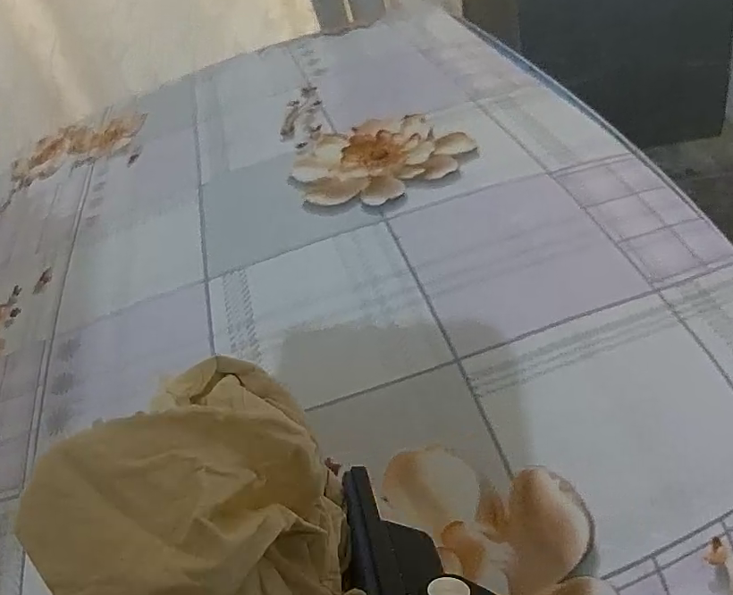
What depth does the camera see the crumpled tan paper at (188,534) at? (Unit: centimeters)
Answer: 6.4
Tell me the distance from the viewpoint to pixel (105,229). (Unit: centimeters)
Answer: 33.6
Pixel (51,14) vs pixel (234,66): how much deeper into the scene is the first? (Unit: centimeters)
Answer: 31.6
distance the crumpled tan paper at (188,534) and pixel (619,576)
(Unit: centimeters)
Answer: 13.9
